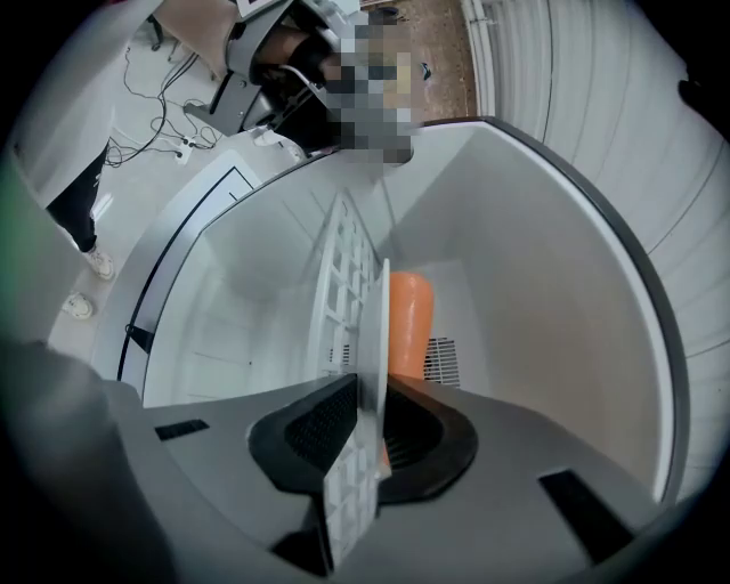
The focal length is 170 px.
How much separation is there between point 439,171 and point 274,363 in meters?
0.375

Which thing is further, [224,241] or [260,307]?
[260,307]

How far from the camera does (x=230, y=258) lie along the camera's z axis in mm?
239

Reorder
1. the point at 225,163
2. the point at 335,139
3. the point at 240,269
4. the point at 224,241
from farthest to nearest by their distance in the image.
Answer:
the point at 225,163 > the point at 240,269 > the point at 224,241 > the point at 335,139

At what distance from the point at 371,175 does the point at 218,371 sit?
0.362 meters

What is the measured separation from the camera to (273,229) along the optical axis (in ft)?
0.686

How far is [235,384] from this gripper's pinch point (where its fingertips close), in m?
0.286

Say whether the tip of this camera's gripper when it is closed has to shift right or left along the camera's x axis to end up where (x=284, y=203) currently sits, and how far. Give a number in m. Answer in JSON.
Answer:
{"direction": "left", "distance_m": 0.090}

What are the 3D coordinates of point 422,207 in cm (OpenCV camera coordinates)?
(6.9, -9.9, 19.2)

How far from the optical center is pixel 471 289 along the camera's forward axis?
0.236 m

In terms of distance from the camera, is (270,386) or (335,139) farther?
(270,386)

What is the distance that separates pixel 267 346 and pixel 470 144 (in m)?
0.412

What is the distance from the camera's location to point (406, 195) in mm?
182

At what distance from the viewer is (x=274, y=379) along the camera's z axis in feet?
0.864

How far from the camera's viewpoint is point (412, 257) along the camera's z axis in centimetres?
26.0

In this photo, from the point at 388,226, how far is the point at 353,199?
0.195ft

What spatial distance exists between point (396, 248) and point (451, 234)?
0.264 ft

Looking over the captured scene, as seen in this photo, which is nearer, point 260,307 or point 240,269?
point 240,269

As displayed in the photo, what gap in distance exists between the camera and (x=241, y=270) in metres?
0.261

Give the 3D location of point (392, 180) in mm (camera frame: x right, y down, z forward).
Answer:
(30, -117, 168)

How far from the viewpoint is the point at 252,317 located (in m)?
0.300

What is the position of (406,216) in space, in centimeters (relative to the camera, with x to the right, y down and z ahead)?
(5.2, -9.1, 20.5)

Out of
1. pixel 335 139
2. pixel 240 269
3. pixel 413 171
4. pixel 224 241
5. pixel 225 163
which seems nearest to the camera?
pixel 335 139

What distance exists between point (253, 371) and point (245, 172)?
1.664ft

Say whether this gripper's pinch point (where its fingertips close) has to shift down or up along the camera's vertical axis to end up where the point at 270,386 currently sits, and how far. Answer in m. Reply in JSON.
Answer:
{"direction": "down", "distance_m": 0.123}

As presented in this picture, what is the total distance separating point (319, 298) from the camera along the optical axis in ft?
0.390

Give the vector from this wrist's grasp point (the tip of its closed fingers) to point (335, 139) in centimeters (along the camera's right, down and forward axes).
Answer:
(-1.7, -17.3, 0.6)
